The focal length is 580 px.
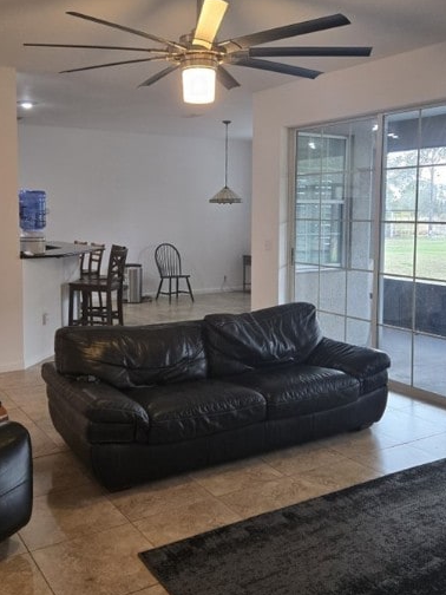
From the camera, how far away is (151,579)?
2.44 metres

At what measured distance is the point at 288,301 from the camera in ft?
19.7

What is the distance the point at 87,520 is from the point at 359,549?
49.8 inches

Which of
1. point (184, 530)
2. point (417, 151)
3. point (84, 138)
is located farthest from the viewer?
point (84, 138)

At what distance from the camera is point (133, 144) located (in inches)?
360

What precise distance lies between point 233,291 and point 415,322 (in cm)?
587

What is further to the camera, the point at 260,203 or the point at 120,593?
the point at 260,203

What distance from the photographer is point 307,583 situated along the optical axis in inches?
95.4

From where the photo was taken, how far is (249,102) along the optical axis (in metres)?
6.52

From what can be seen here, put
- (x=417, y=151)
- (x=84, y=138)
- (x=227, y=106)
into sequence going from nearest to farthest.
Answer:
(x=417, y=151) < (x=227, y=106) < (x=84, y=138)

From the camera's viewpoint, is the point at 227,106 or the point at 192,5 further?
the point at 227,106

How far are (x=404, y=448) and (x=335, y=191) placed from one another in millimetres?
2534

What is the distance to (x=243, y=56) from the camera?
280 cm

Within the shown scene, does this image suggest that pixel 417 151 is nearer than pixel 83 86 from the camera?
Yes

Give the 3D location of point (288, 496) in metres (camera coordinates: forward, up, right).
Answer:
(3.15, -1.03, 0.34)

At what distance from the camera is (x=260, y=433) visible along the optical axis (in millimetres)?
3521

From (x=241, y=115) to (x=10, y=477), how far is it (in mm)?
6034

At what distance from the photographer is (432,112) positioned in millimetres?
4508

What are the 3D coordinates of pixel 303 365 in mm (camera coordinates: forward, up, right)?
(4165, -469, 565)

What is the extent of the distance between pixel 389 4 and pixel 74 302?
15.1ft

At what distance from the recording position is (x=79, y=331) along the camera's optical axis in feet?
11.9

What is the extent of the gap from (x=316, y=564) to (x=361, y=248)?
10.6 feet

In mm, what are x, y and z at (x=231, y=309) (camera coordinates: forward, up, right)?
(8692, -173, 127)
